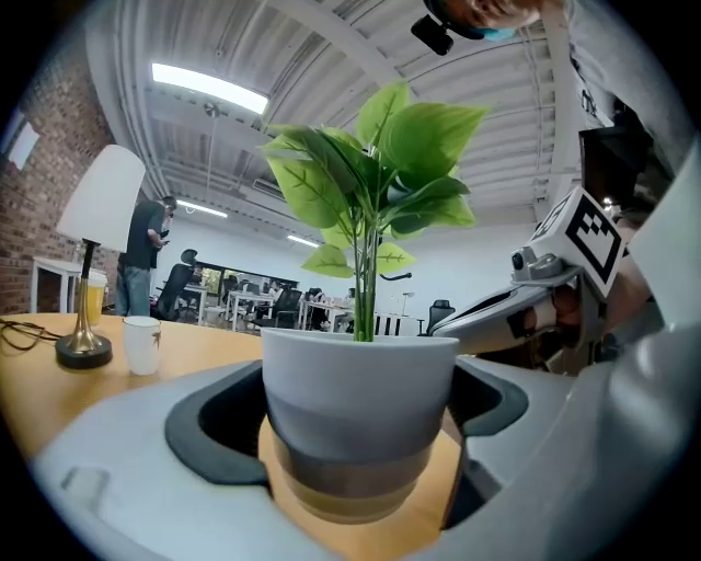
How far away from the viewer does pixel (221, 342) sit in centimeters?

42

How far is pixel (423, 242) beyond pixel (481, 195) as seen from the camera in centimeters?

140

For pixel (477, 276) and pixel (387, 295), which is farther from the camera?

pixel (387, 295)

For the log: distance between pixel (202, 297) and pixel (423, 242) in centimeters?

486

Find the real distance, not the image one, between pixel (481, 195) and pixel (463, 279). Report lengths in centimeters.

174

What's nearer the camera in this picture, pixel (202, 297) or pixel (463, 279)?

pixel (202, 297)

how far is pixel (477, 276) from pixel (387, 295) in real life
Report lengths in centimeters.

219

